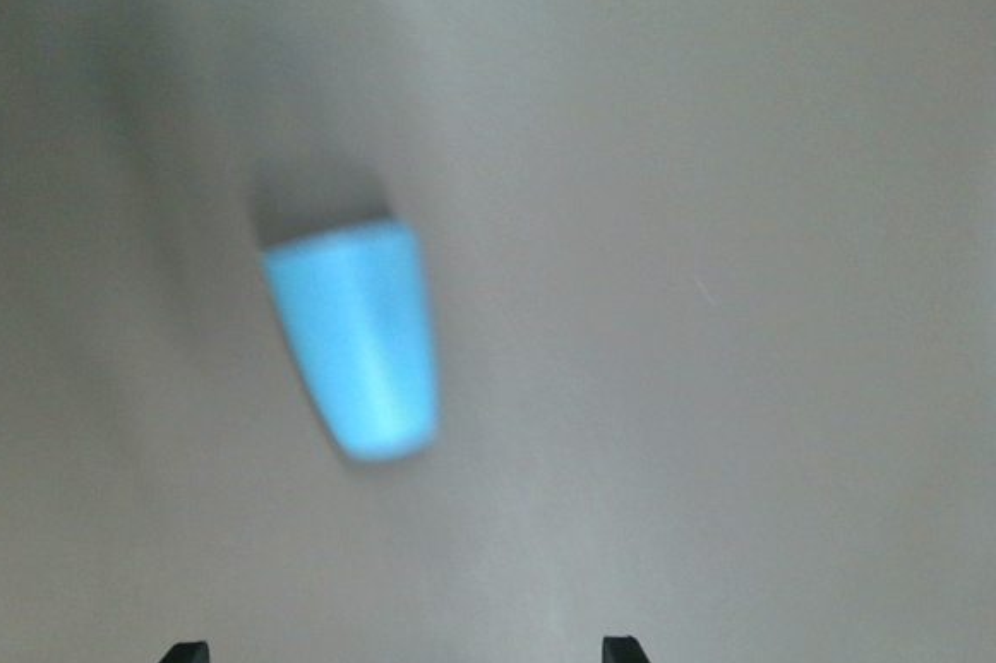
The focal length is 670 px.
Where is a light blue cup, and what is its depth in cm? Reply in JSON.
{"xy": [350, 293], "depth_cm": 29.9}
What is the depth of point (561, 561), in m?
0.408
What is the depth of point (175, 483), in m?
0.378
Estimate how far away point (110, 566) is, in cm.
38.1
